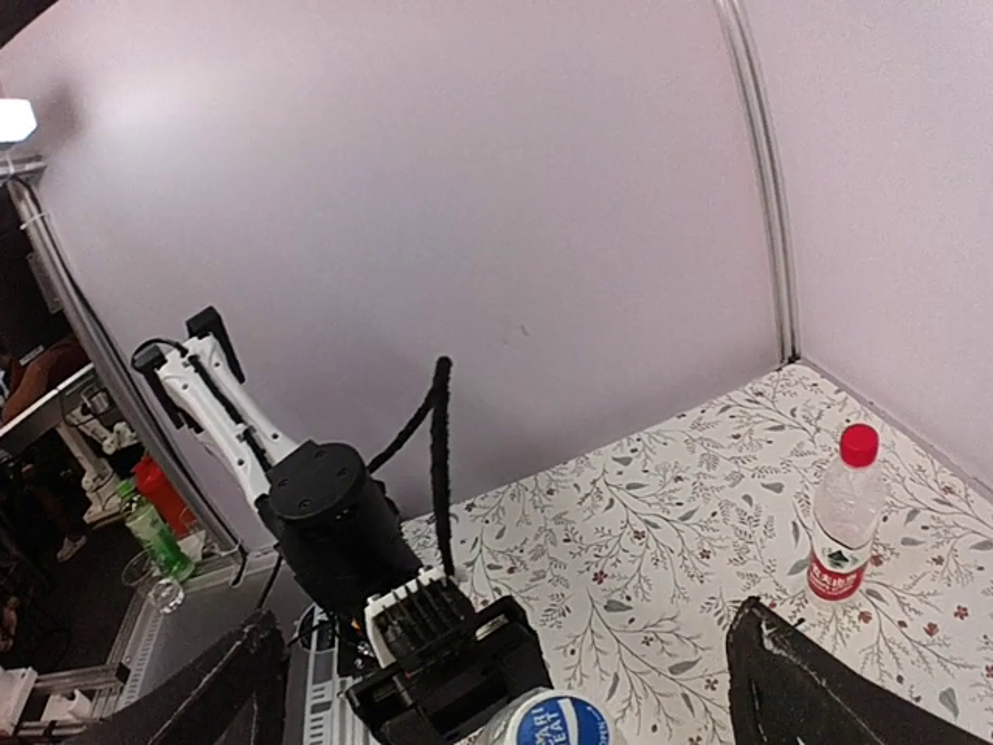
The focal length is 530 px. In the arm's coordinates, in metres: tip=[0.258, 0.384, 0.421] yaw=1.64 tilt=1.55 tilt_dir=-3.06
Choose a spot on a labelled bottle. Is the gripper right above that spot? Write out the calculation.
Labelled bottle: pixel (849, 497)
Going straight down, the gripper lands at: (567, 735)
Offset right in the picture ≈ 0.212 m
Offset up in the picture ≈ 0.207 m
Picture right, in the arm's axes = (cos(yaw), sin(yaw)) = (cos(1.64), sin(1.64)) = (-0.069, 0.998)
Picture up, in the arm's axes = (-sin(yaw), cos(yaw)) = (-0.998, -0.069)
Move = offset right × picture right + offset up × picture up = 0.212 × (-0.069, 0.998) + 0.207 × (-0.998, -0.069) = (-0.221, 0.197) m
Goal = tip + move = (0.258, 0.384) + (-0.221, 0.197) = (0.037, 0.581) m
Distance to move = √((-0.221)² + 0.197²) = 0.296 m
Lined up (within 0.02 m)? 0.296 ≥ 0.02, so no
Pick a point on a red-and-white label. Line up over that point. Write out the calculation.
Red-and-white label: pixel (835, 570)
Going straight down, the gripper lands at: (567, 735)
Offset right in the picture ≈ 0.202 m
Offset up in the picture ≈ 0.199 m
Picture right, in the arm's axes = (cos(yaw), sin(yaw)) = (cos(1.64), sin(1.64)) = (-0.069, 0.998)
Picture up, in the arm's axes = (-sin(yaw), cos(yaw)) = (-0.998, -0.069)
Move = offset right × picture right + offset up × picture up = 0.202 × (-0.069, 0.998) + 0.199 × (-0.998, -0.069) = (-0.213, 0.188) m
Goal = tip + move = (0.258, 0.384) + (-0.213, 0.188) = (0.045, 0.572) m
Distance to move = √((-0.213)² + 0.188²) = 0.284 m
Lined up before the move (within 0.02 m)? 0.284 ≥ 0.02, so no
